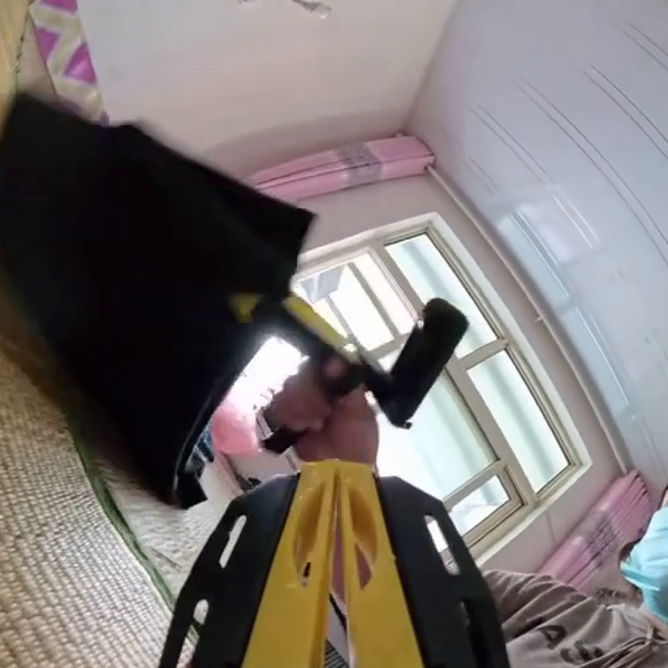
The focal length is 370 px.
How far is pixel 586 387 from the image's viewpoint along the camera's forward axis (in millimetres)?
2682

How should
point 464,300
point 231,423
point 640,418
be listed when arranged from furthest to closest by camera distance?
point 464,300 → point 640,418 → point 231,423

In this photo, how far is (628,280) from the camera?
2160mm

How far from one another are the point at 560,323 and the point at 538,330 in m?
0.205

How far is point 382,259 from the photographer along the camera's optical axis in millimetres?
3170

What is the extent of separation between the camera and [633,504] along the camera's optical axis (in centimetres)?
230.2

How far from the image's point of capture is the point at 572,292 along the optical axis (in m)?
2.648

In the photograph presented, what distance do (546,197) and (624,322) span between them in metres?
1.089

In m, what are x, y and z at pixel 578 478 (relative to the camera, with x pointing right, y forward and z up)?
(2.086, 2.508, -1.064)

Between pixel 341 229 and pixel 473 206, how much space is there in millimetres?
1245

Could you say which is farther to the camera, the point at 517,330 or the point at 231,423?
the point at 517,330

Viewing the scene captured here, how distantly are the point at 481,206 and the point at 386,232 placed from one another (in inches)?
35.08

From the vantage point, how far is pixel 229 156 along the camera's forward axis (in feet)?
9.189

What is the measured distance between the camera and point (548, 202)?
254.5 cm

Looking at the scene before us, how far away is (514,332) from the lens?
9.834ft

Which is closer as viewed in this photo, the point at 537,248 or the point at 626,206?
the point at 626,206

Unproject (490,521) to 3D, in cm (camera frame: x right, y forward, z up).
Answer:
(122.4, 239.1, -136.3)

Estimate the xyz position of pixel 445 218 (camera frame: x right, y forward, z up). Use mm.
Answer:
(990, 3309, 1101)

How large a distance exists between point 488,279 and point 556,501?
76.84 inches

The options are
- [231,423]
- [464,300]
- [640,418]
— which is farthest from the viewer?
[464,300]

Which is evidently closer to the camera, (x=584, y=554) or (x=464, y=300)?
(x=584, y=554)

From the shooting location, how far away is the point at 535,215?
270.4cm

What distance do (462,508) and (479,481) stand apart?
0.249 meters
